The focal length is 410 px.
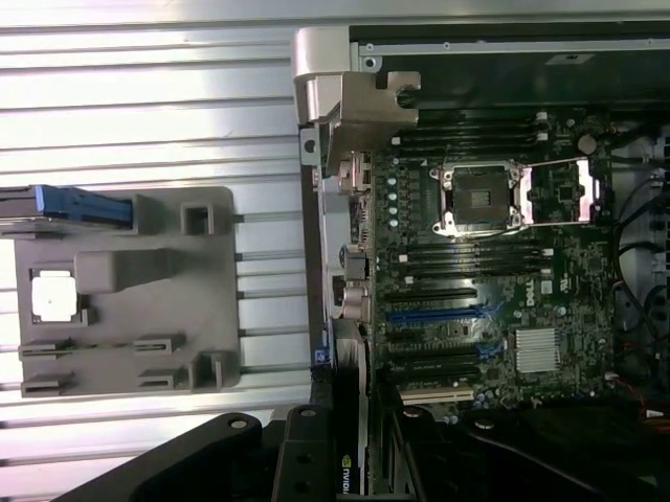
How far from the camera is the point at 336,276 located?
0.265m

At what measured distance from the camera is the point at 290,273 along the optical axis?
1.421ft

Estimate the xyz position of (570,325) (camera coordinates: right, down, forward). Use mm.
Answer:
(247, 73, 428)

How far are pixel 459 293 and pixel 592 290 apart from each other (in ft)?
0.464

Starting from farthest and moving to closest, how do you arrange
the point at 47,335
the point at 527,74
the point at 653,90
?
the point at 47,335 → the point at 653,90 → the point at 527,74

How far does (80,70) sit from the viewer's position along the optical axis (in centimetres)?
41.8

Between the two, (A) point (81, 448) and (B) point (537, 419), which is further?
(A) point (81, 448)

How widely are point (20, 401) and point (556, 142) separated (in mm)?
617

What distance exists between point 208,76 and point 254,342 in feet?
0.920

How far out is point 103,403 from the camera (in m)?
0.427

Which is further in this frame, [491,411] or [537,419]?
[491,411]

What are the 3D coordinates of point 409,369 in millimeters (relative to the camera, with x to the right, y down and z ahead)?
(77, 117, 421)

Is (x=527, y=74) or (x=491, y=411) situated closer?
(x=527, y=74)

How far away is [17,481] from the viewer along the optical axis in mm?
426

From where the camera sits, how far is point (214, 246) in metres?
0.423

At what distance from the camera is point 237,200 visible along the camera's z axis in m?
0.428

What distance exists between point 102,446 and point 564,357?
49.6 cm

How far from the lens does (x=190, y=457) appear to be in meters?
0.084

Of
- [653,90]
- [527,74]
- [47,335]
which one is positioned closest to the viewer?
[527,74]

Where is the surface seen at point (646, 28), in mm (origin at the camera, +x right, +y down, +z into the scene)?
(206, -150, 269)

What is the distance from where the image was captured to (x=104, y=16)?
1.368 feet

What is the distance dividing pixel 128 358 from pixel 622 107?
0.569 m

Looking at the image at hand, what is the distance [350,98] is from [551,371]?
41.2cm
